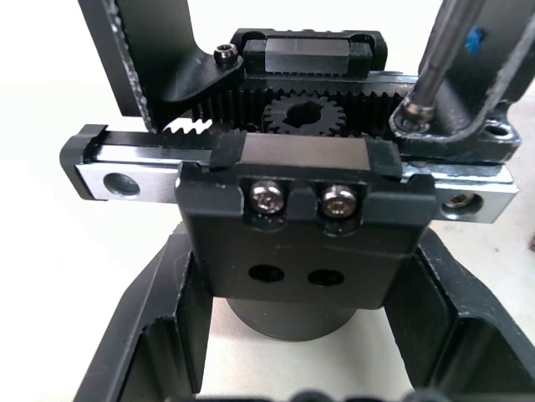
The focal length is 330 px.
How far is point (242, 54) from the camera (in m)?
0.078
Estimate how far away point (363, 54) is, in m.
0.071
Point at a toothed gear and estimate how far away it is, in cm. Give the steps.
Pixel: (303, 115)
Edge pixels: (263, 113), (344, 116)
Size in the image = √((344 - 263)² + (116 - 113)²) = 81 px
Physical size ≈ 1.6 cm
Distance from the camera = focal length · physical size / size in the image = 330 · 1.6 / 81 = 6.5 cm
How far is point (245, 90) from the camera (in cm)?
7.1
